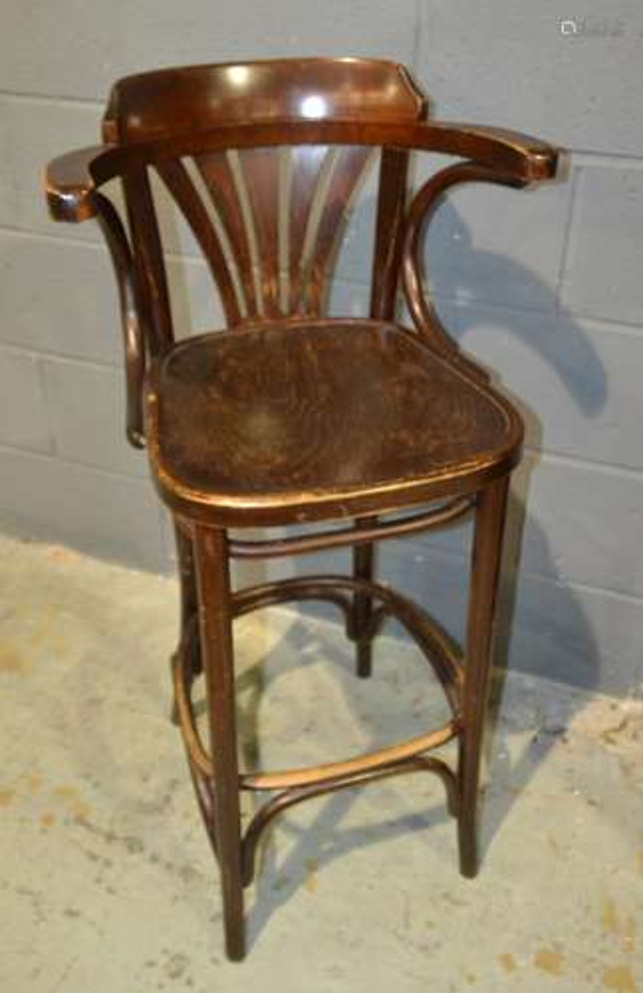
- the wooden seat seen at x=300, y=386 depth (from camera): 1.48 meters.
- the wooden seat seen at x=300, y=386 major axis length: 0.96 meters.
- the chair arm rest seen at x=94, y=205 distance from viewpoint: 1.33 meters.
